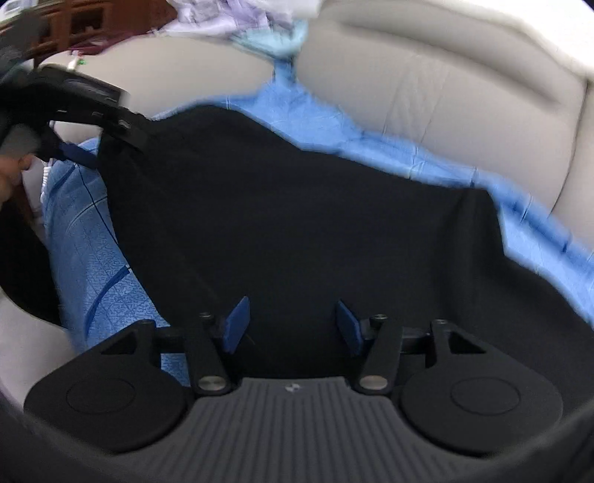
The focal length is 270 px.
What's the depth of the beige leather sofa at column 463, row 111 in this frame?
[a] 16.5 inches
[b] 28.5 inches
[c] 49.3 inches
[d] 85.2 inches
a

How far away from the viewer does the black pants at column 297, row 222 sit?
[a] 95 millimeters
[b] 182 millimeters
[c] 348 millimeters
b

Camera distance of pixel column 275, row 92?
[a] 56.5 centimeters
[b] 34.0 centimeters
a

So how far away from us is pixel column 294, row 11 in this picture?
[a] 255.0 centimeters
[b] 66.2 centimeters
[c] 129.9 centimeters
b

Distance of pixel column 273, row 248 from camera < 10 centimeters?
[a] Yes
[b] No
b

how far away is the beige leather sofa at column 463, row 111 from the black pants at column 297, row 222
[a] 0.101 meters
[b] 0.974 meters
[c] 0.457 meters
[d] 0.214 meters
c

